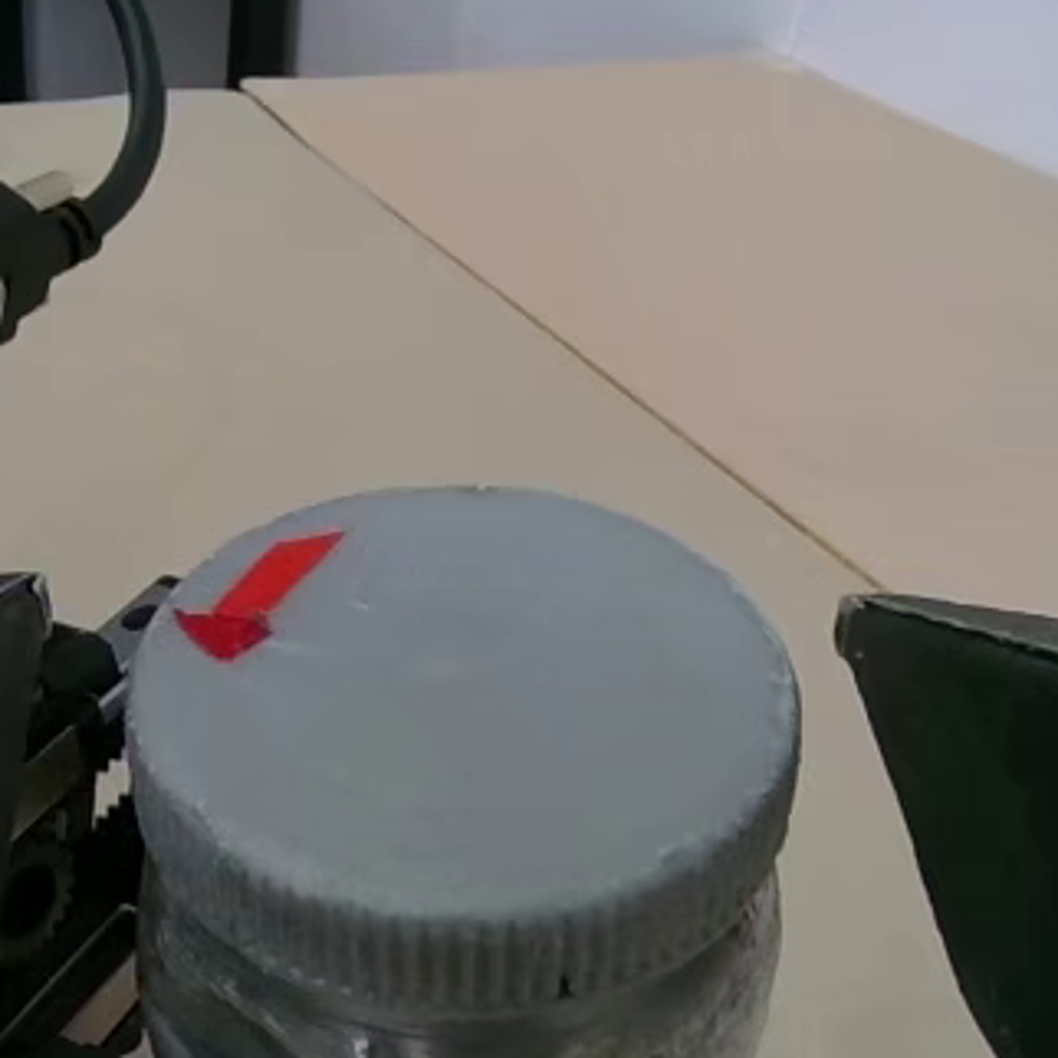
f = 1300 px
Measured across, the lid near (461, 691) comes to 4.1 cm.
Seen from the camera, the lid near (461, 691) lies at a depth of 8.5 cm.
